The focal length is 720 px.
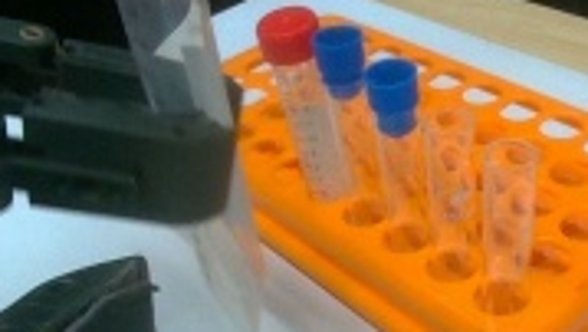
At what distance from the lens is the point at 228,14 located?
57.3 cm

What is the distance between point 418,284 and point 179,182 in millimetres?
109

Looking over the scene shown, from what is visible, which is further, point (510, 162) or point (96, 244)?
point (96, 244)

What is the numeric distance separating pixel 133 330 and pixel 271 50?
170 millimetres

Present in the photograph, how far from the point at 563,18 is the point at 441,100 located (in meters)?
0.247

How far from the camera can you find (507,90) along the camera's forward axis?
31.8 centimetres

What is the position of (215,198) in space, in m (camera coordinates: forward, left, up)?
(0.157, 0.016, -0.007)

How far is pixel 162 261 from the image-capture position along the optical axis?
1.141 ft

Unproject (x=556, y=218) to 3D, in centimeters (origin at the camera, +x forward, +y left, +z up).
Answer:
(24.2, -9.3, -1.8)

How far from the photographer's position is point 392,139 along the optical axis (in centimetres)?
22.2

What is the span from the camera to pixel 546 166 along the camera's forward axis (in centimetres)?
26.8

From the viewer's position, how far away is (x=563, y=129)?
12.28 inches

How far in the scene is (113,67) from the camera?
16.9cm

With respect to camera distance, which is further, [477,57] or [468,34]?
[468,34]

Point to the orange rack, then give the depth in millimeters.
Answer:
[579, 304], 213 millimeters

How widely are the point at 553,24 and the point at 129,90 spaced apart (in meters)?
0.417

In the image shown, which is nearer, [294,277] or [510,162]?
[510,162]

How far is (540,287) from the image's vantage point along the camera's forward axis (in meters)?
0.219
